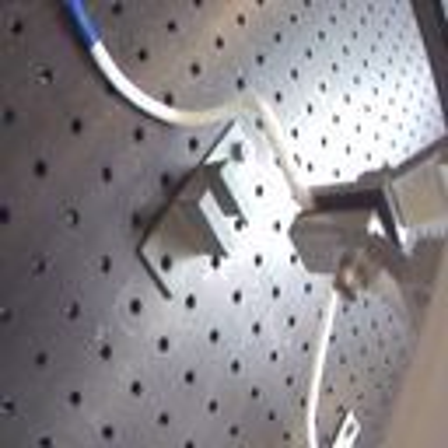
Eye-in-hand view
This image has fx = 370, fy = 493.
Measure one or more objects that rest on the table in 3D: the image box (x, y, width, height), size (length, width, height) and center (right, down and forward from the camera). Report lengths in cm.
- gray metal bracket: [140, 126, 130, 172], [9.6, 3.3, 2.8], [-0.1, -1.0, 20.4] cm

